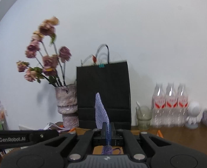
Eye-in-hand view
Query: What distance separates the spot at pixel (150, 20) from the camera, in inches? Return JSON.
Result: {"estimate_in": 19.4}
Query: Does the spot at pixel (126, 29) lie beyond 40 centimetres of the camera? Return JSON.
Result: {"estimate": true}
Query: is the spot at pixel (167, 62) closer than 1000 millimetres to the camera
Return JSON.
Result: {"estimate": true}
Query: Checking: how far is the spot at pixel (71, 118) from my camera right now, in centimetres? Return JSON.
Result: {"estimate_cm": 56.4}
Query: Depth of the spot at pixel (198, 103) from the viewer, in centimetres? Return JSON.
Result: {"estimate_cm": 39.9}
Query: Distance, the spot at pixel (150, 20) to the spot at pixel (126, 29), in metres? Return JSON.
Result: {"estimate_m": 0.151}
